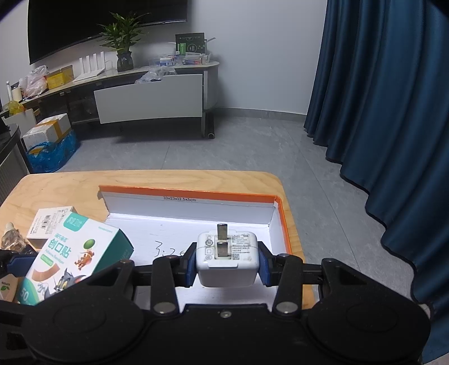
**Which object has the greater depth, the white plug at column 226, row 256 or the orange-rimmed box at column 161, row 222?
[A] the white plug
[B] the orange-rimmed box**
B

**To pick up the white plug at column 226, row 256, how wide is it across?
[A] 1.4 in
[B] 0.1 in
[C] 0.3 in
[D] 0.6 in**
A

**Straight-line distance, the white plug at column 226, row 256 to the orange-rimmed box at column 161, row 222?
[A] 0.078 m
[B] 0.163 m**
B

